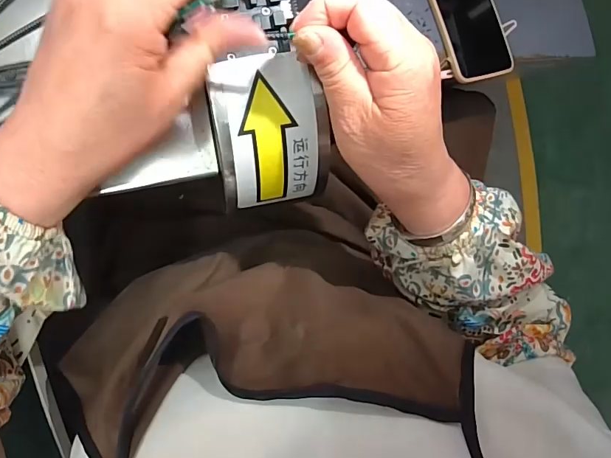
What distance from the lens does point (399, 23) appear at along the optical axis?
0.616ft

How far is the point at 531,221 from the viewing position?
1.330 meters

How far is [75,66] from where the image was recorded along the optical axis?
0.457ft

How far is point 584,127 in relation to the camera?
1.290 m

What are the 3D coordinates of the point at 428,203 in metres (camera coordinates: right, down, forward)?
(0.066, -0.012, 0.235)

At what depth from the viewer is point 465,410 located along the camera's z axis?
7.75 inches

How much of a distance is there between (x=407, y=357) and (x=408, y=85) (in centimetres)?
13.4

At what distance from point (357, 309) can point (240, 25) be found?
17.2 cm

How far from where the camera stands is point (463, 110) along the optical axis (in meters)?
0.580

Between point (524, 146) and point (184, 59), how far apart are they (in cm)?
134.5

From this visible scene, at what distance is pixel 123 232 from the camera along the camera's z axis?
51.2 centimetres

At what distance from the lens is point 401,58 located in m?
0.189

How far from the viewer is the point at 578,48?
0.471 meters

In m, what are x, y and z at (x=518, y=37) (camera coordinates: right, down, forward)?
(0.254, -0.208, 0.447)

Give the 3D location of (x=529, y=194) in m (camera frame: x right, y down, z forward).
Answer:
(0.710, -0.091, 1.306)
